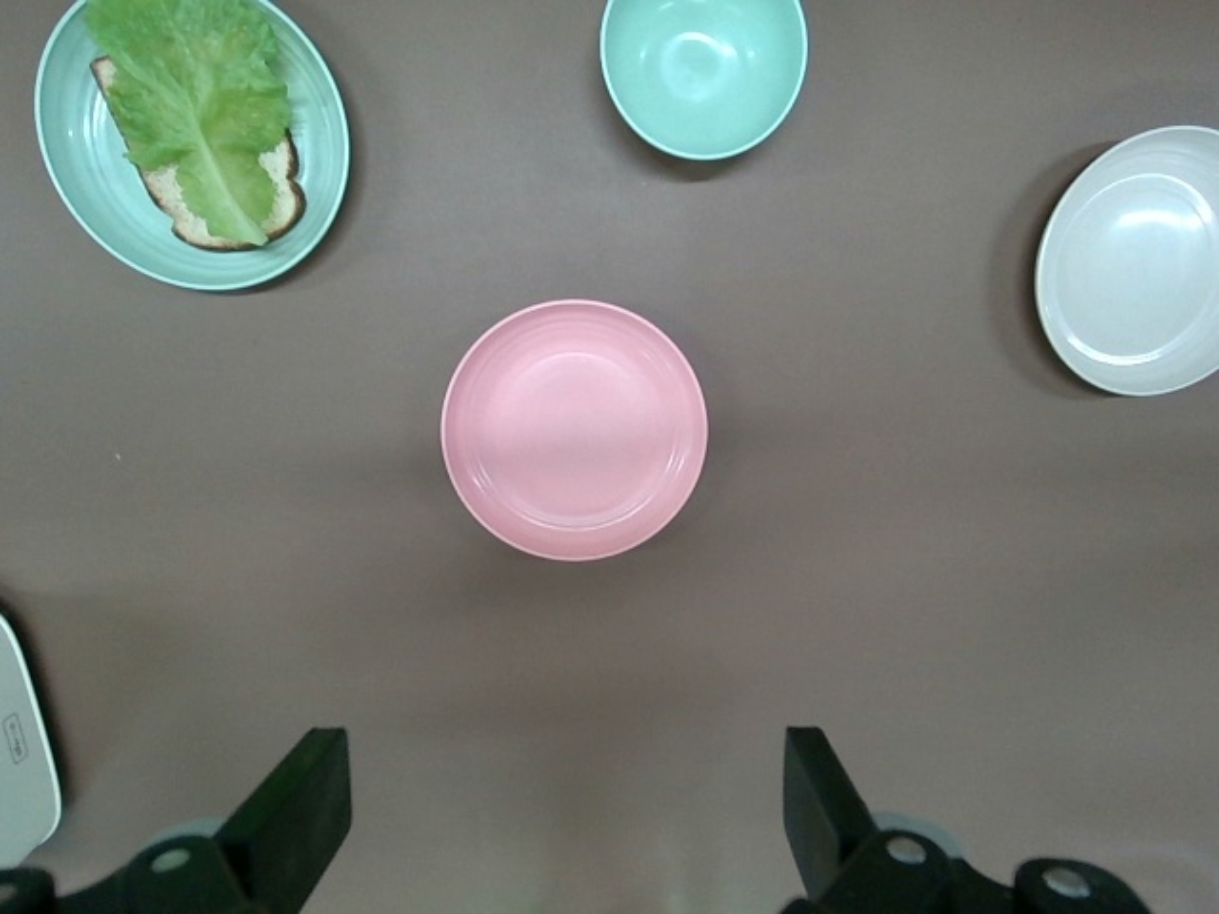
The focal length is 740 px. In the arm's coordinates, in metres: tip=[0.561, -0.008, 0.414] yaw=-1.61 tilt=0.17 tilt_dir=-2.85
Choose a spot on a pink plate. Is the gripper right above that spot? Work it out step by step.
Pink plate: pixel (574, 423)
Going straight down, the gripper lands at: (570, 411)
Gap right in the image ≈ 0.002 m
Gap up in the image ≈ -0.010 m
Image right, in the arm's axes = (cos(yaw), sin(yaw)) = (cos(-1.61), sin(-1.61)) = (-0.039, -0.999)
Image up, in the arm's axes = (-sin(yaw), cos(yaw)) = (0.999, -0.039)
Move = gap right * image right + gap up * image up = 0.002 * (-0.039, -0.999) + (-0.010) * (0.999, -0.039) = (-0.010, -0.002) m
New position = tip + move = (0.561, -0.008) + (-0.010, -0.002) = (0.551, -0.010) m
Distance to move = sqrt((-0.010)^2 + (-0.002)^2) = 0.010 m
Lined up (within 0.02 m)? 0.010 < 0.02, so yes
